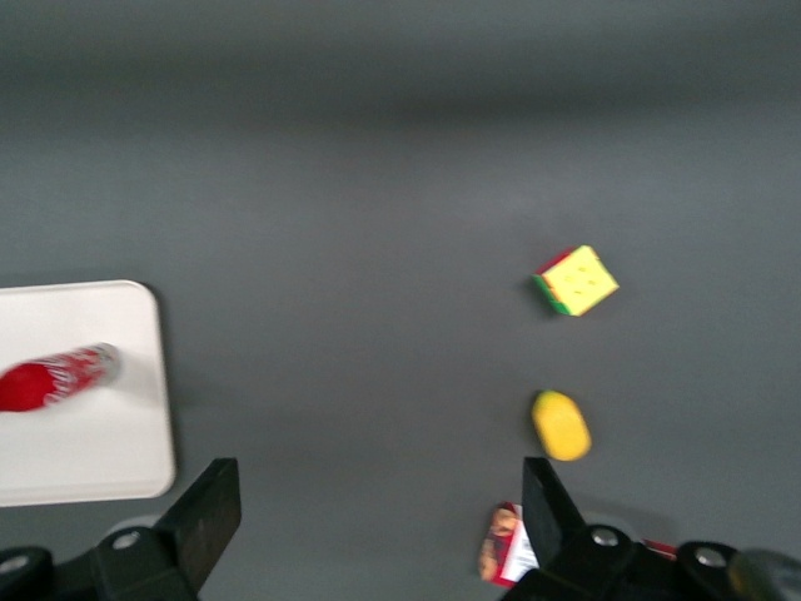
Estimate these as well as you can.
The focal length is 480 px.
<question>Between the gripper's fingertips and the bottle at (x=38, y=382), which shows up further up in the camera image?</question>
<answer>the bottle at (x=38, y=382)</answer>
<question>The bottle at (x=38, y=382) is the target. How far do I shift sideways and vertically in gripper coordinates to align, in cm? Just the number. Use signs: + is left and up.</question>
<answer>+33.4, -5.9</answer>
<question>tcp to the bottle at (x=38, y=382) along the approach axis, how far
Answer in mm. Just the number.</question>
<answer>282</answer>
